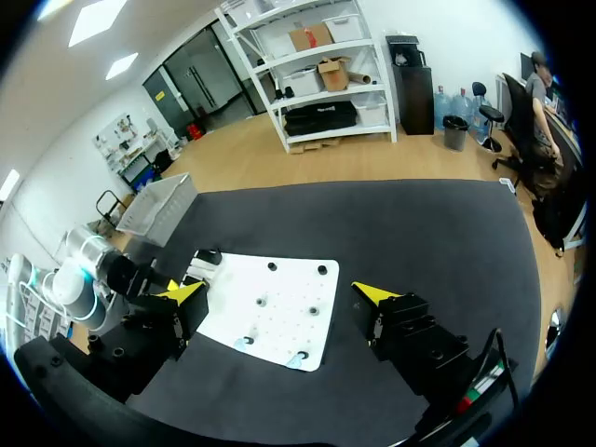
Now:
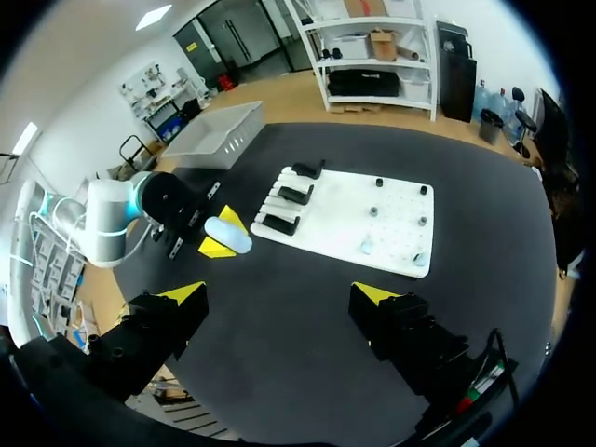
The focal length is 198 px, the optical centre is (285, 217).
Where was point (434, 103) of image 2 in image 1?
[393, 124]
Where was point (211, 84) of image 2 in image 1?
[181, 133]
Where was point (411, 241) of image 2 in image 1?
[299, 334]
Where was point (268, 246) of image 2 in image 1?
hidden
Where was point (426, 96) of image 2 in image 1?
[383, 118]
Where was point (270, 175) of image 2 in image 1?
[188, 257]
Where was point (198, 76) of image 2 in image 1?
[168, 126]
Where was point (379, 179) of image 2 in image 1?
[272, 262]
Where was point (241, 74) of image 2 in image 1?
[209, 121]
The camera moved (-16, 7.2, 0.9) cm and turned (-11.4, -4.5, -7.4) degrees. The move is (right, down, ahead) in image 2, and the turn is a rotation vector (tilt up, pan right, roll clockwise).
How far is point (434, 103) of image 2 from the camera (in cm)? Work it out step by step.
In image 1: (393, 124)
Lens distortion: too large to triangulate
Depth by eye ≈ 118.3 cm
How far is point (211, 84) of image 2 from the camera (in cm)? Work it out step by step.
In image 1: (181, 133)
Lens distortion: too large to triangulate
Depth by eye ≈ 396.9 cm
